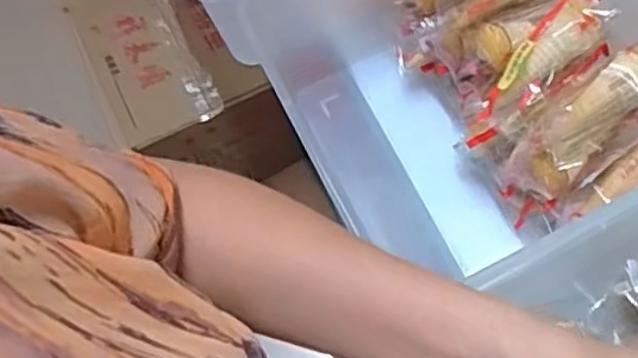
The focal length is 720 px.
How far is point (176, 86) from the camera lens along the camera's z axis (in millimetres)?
1318

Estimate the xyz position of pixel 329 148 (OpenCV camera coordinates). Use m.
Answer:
(0.011, -0.031, 0.719)

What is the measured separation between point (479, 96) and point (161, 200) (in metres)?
0.327

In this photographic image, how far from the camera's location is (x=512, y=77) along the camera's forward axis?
0.556 metres

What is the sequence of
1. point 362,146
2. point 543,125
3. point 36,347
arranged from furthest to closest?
point 362,146 > point 543,125 > point 36,347

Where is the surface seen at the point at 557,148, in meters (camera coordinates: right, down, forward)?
(0.183, -0.024, 0.537)

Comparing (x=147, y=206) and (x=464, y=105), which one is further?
(x=464, y=105)

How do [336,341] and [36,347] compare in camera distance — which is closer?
[36,347]

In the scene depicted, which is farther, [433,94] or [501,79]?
[433,94]

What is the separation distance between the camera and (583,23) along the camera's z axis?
1.738 ft

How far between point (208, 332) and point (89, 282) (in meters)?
0.055

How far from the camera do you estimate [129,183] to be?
358 millimetres

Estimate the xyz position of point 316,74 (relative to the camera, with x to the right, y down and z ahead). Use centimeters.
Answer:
(-0.2, -10.5, 71.9)

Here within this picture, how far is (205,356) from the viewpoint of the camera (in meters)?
0.292

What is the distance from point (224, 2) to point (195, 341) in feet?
1.220

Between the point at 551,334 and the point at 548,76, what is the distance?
280 millimetres

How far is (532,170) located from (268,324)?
261mm

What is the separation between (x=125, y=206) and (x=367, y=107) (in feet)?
1.267

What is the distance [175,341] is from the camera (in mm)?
285

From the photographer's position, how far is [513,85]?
557 millimetres

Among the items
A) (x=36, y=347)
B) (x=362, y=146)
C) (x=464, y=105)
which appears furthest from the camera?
(x=362, y=146)

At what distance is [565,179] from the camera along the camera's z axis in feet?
1.799

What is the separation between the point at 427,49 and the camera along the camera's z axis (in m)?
0.655
